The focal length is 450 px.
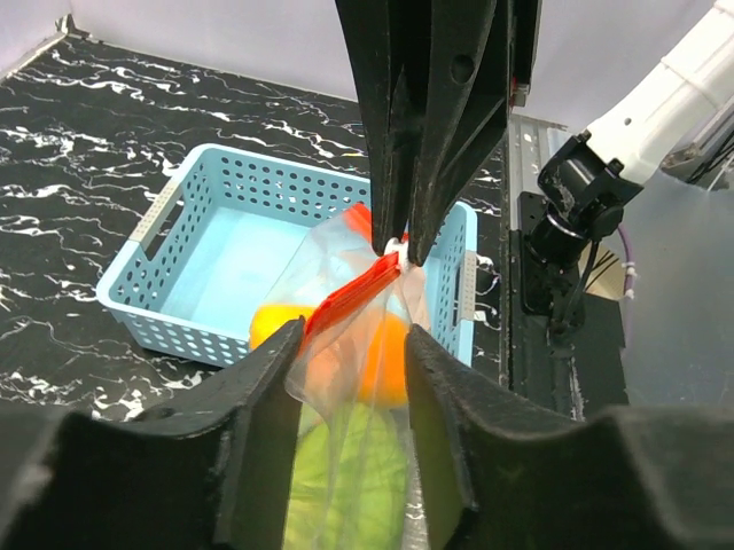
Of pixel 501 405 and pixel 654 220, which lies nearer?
pixel 501 405

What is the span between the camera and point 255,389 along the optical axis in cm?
9.5

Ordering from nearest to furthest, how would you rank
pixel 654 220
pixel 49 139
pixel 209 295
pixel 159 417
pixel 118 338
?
pixel 159 417
pixel 118 338
pixel 209 295
pixel 49 139
pixel 654 220

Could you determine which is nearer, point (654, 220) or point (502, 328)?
point (502, 328)

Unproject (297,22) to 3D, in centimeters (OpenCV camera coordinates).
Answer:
(-9.2, -38.5, 67.1)

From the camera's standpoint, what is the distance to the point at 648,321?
50.6cm

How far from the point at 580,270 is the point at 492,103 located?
415 millimetres

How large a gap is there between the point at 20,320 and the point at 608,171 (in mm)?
563

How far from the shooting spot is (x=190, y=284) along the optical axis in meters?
0.451

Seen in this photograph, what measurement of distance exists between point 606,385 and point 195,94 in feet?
2.129

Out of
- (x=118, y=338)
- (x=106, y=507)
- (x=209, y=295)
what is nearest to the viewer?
(x=106, y=507)

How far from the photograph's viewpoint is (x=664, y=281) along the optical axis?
0.548m

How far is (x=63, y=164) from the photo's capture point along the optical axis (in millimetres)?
533

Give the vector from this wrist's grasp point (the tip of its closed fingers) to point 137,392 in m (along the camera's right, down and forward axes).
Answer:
(-0.188, 0.079, 0.233)

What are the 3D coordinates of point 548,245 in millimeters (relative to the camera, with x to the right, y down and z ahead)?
(216, -37, 508)

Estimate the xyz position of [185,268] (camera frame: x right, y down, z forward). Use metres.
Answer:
(-0.175, -0.010, 0.454)

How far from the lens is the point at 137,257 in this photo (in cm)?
37.4

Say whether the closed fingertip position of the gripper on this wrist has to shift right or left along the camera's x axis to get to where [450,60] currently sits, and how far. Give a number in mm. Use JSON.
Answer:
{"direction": "right", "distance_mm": 33}

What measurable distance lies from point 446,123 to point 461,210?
0.999 feet

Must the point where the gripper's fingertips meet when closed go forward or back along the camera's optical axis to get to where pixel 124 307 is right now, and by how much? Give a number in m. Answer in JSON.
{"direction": "forward", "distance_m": 0.190}

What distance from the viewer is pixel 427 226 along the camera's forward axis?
186 millimetres

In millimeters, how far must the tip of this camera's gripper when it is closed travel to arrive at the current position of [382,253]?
56

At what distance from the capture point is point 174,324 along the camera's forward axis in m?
0.339

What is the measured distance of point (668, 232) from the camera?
1.987 feet

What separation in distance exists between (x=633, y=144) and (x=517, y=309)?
0.194 metres

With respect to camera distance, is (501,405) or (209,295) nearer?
(501,405)
